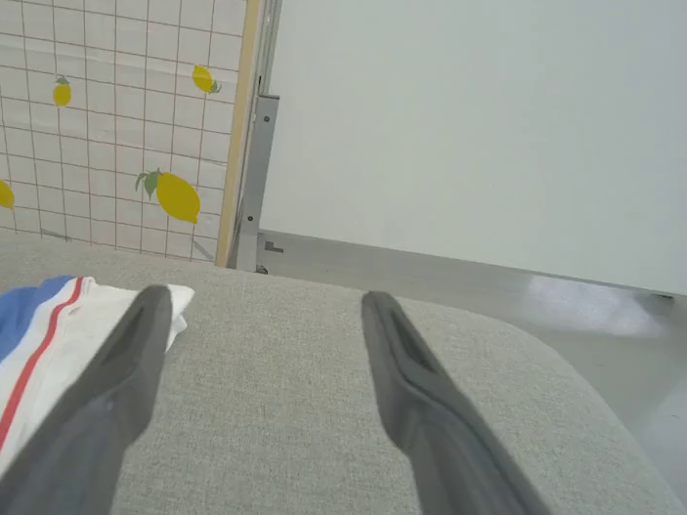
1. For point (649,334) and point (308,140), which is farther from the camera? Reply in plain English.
Point (649,334) is further away.
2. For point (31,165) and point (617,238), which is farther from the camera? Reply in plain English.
Point (617,238) is further away.
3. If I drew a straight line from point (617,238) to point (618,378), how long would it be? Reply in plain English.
About 30.6 centimetres apart.
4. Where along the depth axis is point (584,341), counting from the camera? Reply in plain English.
Maybe 115.1 centimetres.
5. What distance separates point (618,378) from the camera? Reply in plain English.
The camera is 106.2 centimetres from point (618,378).
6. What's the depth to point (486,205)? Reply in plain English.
Approximately 110.1 centimetres.
